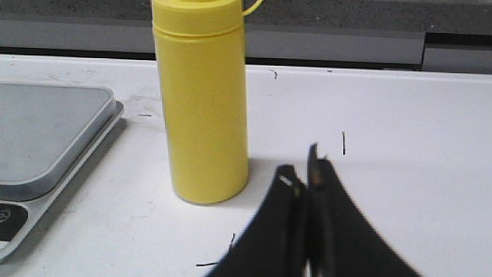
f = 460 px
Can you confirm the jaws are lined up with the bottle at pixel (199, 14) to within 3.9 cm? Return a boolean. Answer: false
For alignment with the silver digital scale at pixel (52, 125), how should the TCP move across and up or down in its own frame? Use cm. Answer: 21 cm left, 11 cm down
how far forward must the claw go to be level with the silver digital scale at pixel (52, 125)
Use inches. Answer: 10 in
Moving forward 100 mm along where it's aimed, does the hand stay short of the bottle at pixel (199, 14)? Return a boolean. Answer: true
